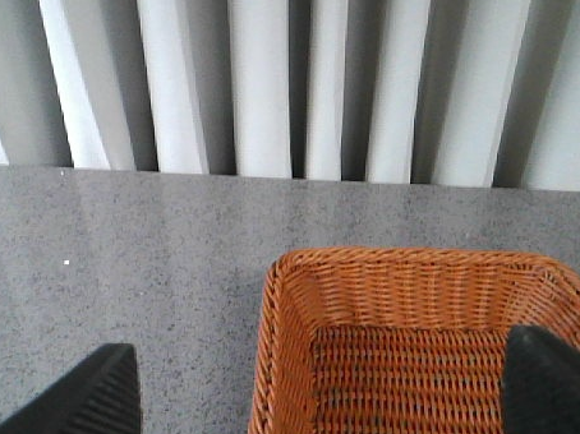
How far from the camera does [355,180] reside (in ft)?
2.437

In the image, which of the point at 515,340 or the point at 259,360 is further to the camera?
the point at 259,360

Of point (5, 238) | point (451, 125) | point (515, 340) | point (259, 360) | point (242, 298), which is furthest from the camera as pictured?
point (451, 125)

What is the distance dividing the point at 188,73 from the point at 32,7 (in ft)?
0.555

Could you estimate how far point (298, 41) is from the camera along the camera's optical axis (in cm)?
64.9

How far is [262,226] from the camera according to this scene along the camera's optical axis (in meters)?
0.643

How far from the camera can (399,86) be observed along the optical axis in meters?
0.653

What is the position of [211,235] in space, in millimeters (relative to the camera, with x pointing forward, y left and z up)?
(632, 78, -18)

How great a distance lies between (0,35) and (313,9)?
317 millimetres

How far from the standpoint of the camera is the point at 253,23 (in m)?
0.623

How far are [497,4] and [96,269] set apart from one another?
17.71 inches

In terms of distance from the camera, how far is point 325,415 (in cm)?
44.2

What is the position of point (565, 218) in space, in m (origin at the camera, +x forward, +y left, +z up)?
(0.655, -0.295, -0.002)

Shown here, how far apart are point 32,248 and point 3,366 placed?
0.147 m

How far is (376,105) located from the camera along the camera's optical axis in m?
0.679

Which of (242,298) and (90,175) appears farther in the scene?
(90,175)

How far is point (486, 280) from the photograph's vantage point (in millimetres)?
498

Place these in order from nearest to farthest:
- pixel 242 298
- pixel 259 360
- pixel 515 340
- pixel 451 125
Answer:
pixel 515 340
pixel 259 360
pixel 242 298
pixel 451 125

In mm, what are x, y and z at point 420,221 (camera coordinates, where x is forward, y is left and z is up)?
(650, -138, -5)

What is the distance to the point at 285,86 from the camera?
0.666 meters

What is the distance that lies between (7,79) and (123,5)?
0.490 feet

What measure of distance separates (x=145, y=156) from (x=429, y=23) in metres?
0.357

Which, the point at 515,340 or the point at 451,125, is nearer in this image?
the point at 515,340
